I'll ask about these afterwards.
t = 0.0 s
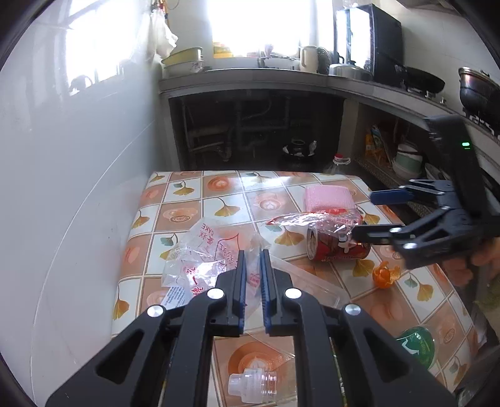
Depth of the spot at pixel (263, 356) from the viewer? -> ~17.7 cm
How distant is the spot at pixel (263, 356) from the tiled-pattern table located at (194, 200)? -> ~34.0 cm
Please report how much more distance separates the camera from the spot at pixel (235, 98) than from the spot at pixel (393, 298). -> ~80.4 cm
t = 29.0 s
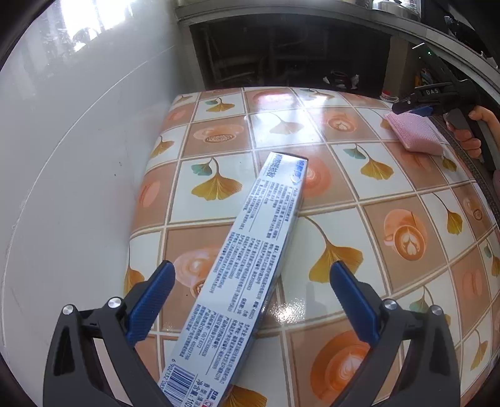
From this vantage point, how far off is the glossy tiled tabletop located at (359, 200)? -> ~17.9 cm
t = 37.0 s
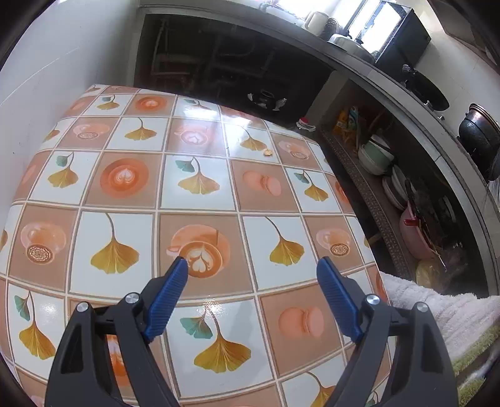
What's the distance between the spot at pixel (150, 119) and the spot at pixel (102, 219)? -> ~20.5 cm
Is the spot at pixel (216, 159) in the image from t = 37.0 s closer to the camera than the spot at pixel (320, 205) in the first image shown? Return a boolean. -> True
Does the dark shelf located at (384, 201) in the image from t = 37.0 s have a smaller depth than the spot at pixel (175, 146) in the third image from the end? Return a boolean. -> True
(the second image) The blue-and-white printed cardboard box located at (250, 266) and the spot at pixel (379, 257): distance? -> ~12.6 cm
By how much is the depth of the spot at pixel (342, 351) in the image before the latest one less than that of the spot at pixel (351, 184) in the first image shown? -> 35.4 cm
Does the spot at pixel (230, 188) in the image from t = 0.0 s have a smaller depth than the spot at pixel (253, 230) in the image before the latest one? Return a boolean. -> False
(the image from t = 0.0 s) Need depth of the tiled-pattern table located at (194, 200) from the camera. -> ~42.1 cm
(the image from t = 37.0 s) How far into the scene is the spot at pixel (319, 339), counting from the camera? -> ~17.6 cm
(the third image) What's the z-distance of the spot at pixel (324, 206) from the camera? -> ~30.7 cm
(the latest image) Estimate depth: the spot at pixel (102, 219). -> ~16.3 cm
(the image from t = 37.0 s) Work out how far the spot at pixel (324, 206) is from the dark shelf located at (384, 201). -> ~59.4 cm
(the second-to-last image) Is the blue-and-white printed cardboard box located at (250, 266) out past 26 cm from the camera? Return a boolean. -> False
